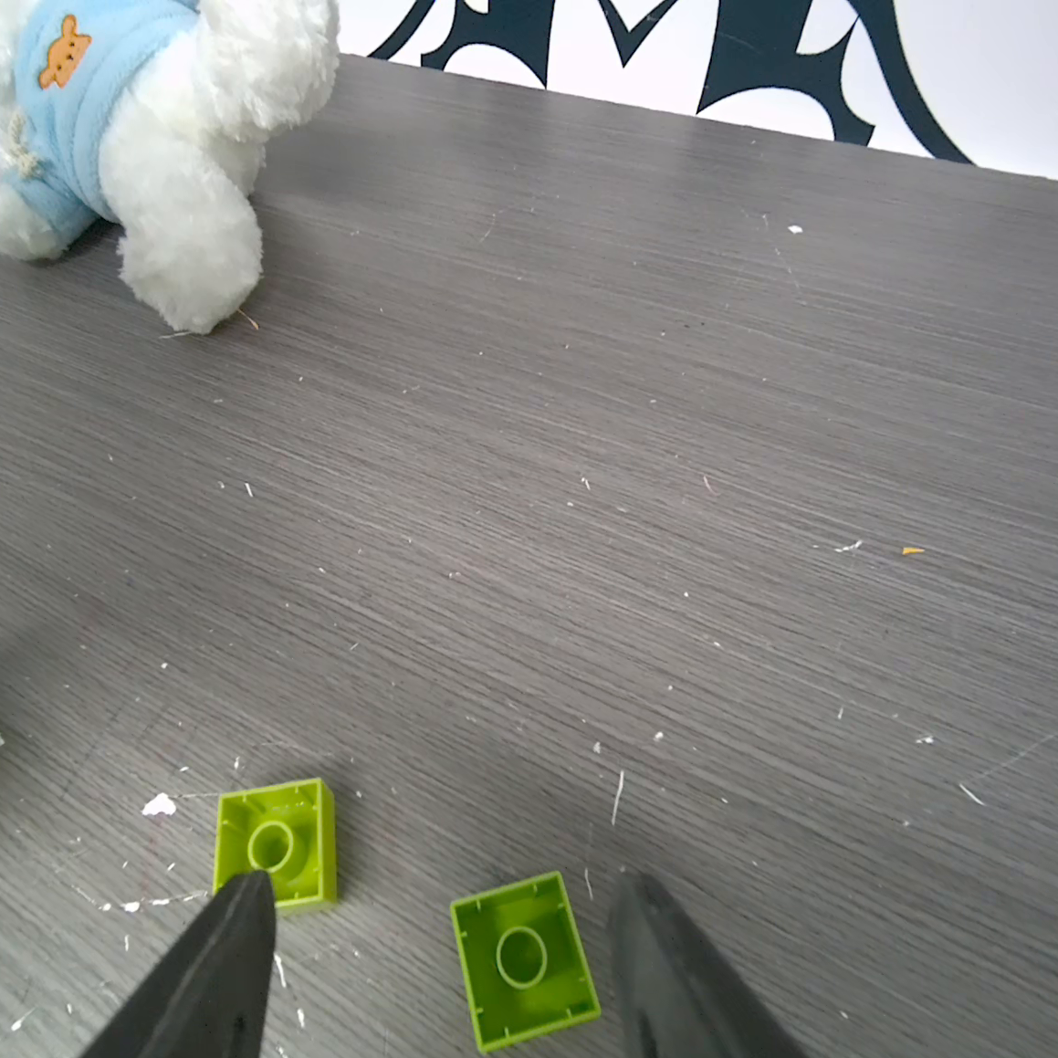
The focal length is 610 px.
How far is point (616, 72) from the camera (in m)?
0.473
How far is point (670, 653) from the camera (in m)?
0.224
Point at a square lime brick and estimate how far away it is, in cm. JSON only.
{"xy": [524, 964], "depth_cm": 16.0}
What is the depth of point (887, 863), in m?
0.183
